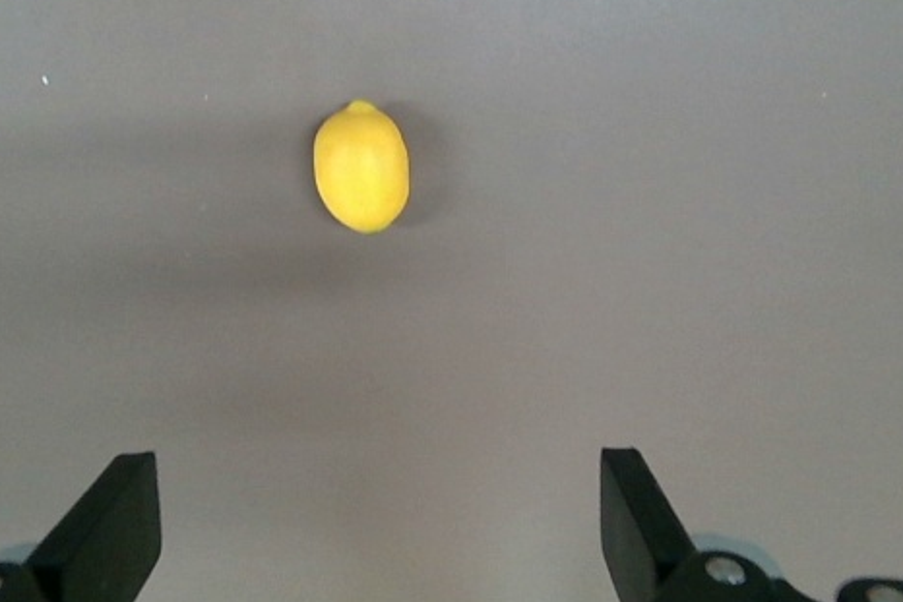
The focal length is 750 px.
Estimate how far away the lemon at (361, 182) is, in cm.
50.8
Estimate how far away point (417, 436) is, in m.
0.597
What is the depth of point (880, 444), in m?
0.588
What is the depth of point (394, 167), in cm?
49.7
